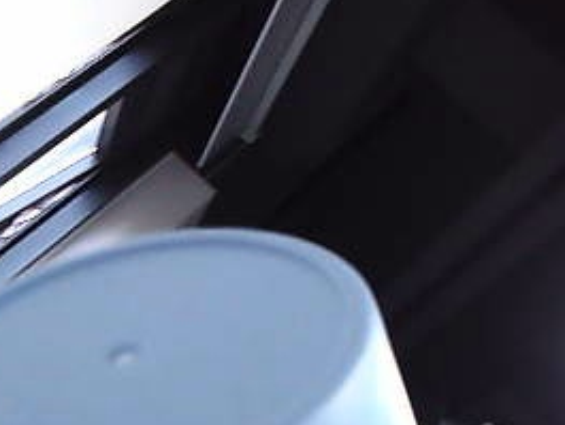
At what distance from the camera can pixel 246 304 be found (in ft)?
0.348

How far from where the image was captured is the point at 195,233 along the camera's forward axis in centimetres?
11.9

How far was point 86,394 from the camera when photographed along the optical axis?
0.096 metres

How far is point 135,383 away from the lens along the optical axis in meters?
0.096

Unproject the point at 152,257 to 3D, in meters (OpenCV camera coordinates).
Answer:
(-0.016, 0.005, 0.116)

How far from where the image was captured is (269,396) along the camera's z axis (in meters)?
0.093

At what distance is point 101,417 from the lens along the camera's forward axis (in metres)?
0.093

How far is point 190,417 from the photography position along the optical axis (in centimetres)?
9.2

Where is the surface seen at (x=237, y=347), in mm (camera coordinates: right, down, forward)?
(-5, 14, 100)

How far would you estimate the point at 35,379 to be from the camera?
99 mm

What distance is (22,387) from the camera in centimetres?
9.8
